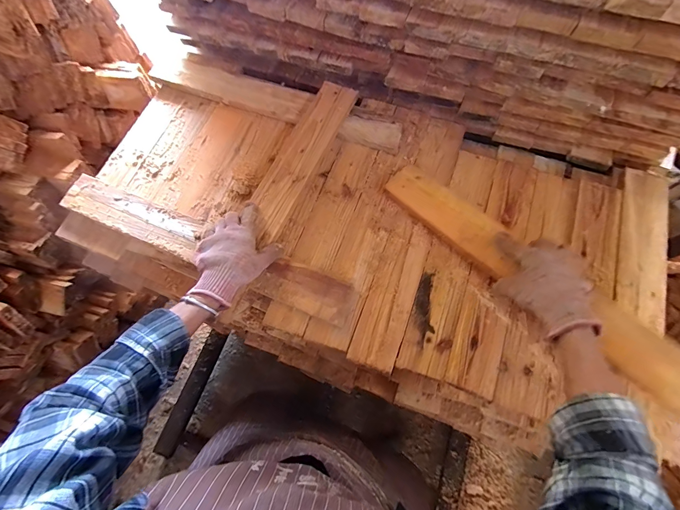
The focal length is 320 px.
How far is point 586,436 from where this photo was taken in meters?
0.301

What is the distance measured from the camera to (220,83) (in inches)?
26.09

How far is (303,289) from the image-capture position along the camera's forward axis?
502 millimetres

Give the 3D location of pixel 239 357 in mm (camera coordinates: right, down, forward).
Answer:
(-399, 409, 1261)

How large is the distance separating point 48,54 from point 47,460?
2.420 feet

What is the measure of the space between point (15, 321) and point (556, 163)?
3.527ft

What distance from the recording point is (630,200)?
0.554 metres

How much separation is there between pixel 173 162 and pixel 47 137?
26.0cm

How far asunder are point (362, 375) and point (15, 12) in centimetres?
81.6

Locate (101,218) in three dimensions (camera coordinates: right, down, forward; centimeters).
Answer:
(-42.4, -6.5, 56.4)

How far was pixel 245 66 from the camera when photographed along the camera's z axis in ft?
2.360

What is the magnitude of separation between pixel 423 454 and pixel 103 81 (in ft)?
4.581

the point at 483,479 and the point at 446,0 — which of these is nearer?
the point at 446,0

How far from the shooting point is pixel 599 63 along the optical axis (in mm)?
440

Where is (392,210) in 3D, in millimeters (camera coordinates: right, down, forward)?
(93, -78, 564)

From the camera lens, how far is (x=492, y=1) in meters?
0.430

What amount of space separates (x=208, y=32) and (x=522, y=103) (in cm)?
62.4

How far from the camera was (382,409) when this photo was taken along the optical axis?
3.447ft

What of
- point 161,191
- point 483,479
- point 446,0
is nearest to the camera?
point 446,0

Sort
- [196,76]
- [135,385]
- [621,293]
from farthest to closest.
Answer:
[196,76], [621,293], [135,385]

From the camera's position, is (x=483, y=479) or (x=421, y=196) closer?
(x=421, y=196)

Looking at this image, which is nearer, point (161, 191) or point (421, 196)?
point (421, 196)

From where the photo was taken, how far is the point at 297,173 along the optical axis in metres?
0.557
